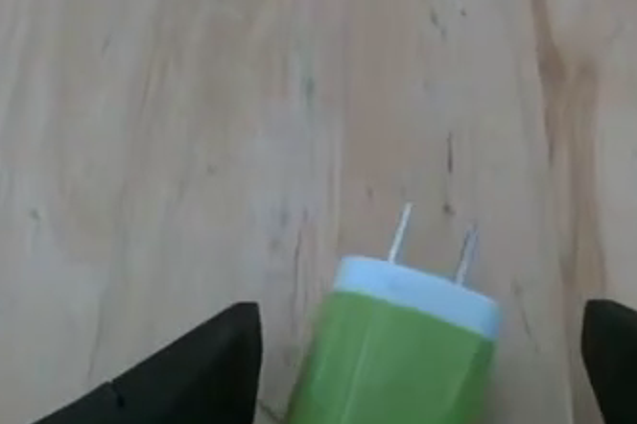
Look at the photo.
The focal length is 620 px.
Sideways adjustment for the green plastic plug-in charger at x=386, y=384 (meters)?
Left: 0.006 m
